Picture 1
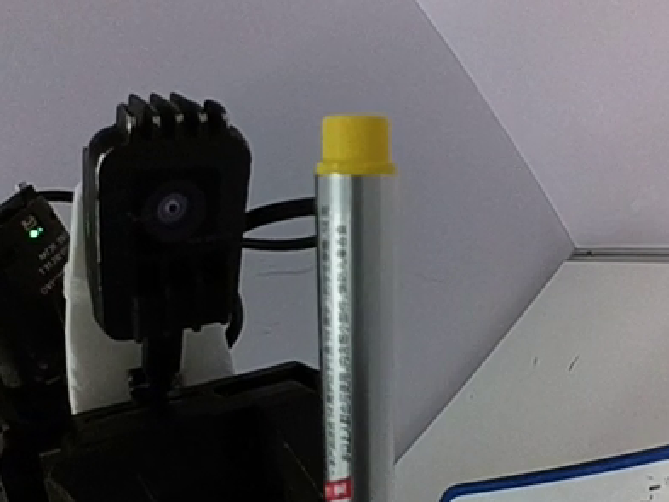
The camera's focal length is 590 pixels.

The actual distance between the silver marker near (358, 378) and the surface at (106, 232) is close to 7.1 centimeters.
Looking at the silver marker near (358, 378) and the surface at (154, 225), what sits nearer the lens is the silver marker near (358, 378).
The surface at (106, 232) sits 12.0 centimeters from the camera.
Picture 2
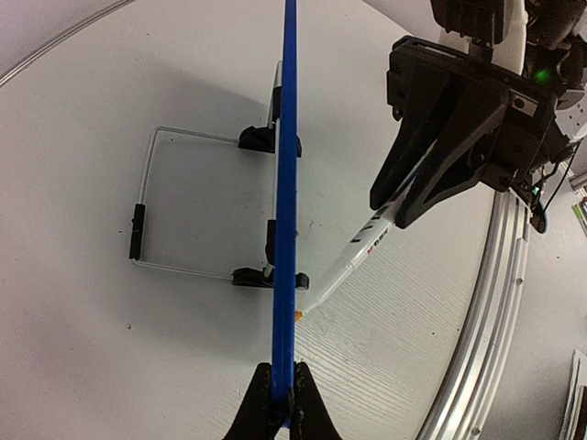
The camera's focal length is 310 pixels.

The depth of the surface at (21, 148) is 27.4 centimeters.
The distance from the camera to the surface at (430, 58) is 14.4 centimeters.
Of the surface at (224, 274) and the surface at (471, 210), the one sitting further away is the surface at (471, 210).
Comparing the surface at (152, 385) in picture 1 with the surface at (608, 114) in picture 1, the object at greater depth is the surface at (608, 114) in picture 1.
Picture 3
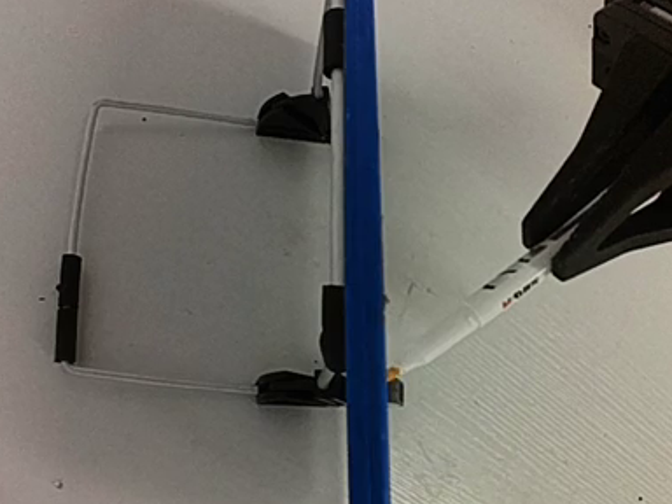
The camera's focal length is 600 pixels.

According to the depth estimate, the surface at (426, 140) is 38.4 centimeters from the camera.
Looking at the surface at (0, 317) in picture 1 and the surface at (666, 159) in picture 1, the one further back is the surface at (666, 159) in picture 1.
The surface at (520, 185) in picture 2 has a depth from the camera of 48.0 centimeters.
